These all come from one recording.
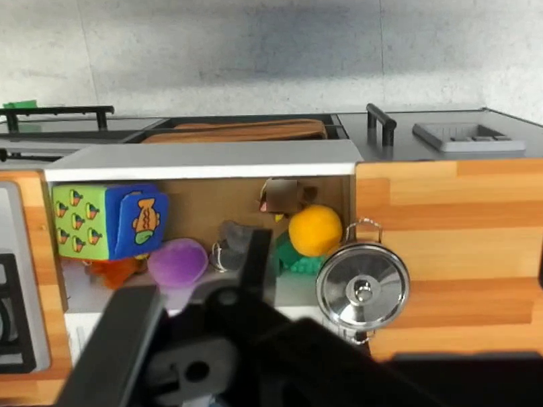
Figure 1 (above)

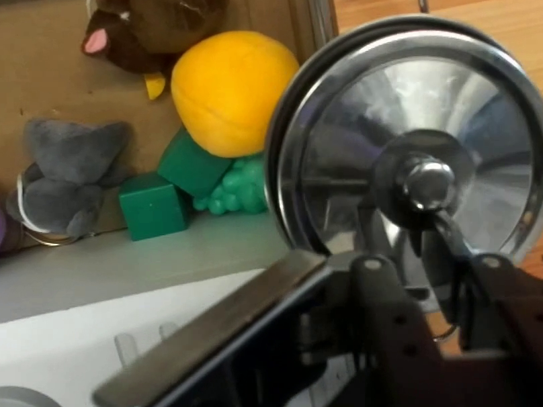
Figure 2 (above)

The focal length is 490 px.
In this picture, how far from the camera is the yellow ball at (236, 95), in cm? 23.8
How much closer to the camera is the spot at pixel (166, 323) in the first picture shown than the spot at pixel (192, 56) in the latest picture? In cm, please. 13.3
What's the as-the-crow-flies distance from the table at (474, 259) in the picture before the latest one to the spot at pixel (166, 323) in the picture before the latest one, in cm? 48.9
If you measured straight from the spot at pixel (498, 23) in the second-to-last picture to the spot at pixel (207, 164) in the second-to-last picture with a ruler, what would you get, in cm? 75.0
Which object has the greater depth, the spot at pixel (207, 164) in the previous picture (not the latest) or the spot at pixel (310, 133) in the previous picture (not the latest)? spot at pixel (310, 133) in the previous picture (not the latest)
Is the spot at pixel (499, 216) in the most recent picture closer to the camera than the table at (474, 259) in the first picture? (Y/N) Y
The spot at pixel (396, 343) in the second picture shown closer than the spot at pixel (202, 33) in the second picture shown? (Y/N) Y
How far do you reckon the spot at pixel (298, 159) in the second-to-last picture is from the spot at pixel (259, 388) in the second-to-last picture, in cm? 46.7
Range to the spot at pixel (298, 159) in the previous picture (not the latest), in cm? 55.6
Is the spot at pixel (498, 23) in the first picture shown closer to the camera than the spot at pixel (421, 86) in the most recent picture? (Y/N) N
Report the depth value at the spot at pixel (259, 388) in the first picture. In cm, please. 9.8
